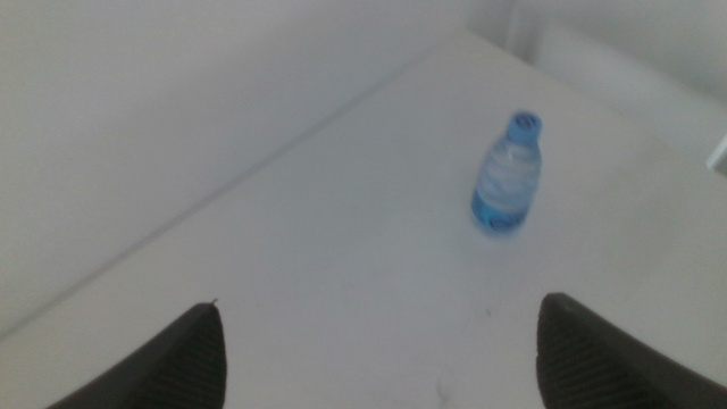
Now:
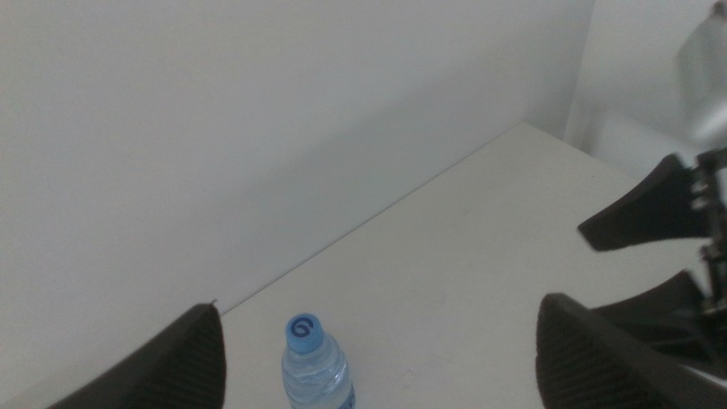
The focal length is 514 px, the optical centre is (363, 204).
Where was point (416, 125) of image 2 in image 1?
[355, 33]
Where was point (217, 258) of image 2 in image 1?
[145, 175]
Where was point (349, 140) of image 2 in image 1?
[283, 47]
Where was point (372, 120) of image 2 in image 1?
[307, 26]
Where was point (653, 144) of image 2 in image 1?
[591, 57]
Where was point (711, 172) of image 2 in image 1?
moved
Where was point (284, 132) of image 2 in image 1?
[210, 35]
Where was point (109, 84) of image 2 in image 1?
out of view
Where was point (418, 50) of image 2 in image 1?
out of view
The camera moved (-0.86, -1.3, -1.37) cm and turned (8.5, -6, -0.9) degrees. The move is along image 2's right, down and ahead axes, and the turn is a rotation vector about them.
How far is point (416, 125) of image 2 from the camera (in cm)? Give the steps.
Match in image 1: (355, 33)
Lens distortion: small
Corrected for the turn = (355, 33) rotated by (-8.5, 6, 0.9) degrees = (410, 114)
Shift in y = 114 - 125 = -11 px
Pixels from centre = 114 - 204 = -90 px
Depth = (focal length × move down - pixels from centre × move ahead) / shift = (514 × (-1.3) - (-90) × (-1.37)) / (-11) = (-668.2 - 123.3) / (-11) = -791.5 / (-11) = 72.0 cm
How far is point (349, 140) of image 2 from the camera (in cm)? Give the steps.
Match in image 1: (283, 47)
Lens distortion: small
Corrected for the turn = (283, 47) rotated by (-8.5, 6, 0.9) degrees = (341, 128)
Shift in y = 128 - 140 = -12 px
Pixels from centre = 128 - 204 = -76 px
Depth = (focal length × move down - pixels from centre × move ahead) / shift = (514 × (-1.3) - (-76) × (-1.37)) / (-12) = (-668.2 - 104.12) / (-12) = -772.32 / (-12) = 64.4 cm
